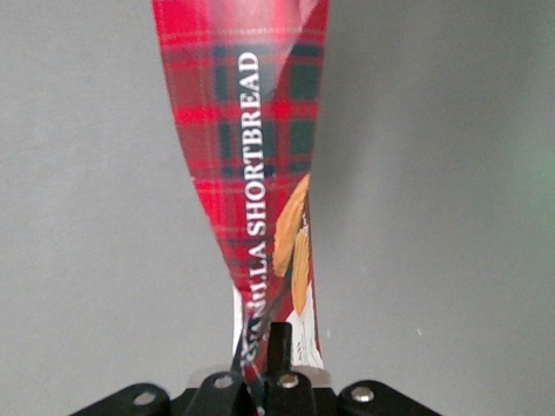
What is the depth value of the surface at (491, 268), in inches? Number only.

21.1

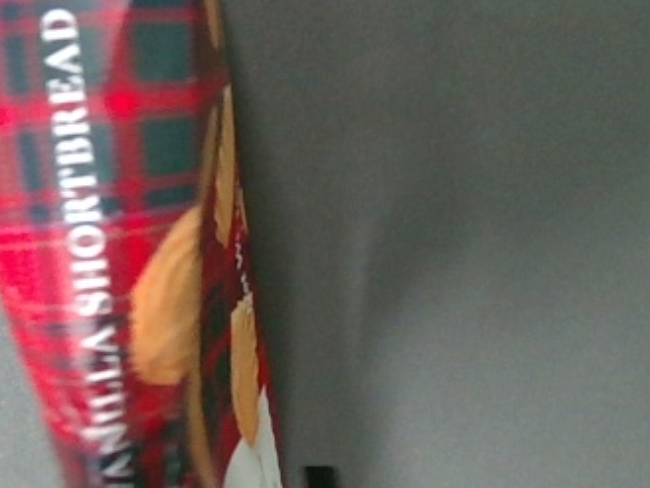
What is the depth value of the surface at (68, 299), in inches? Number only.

4.0

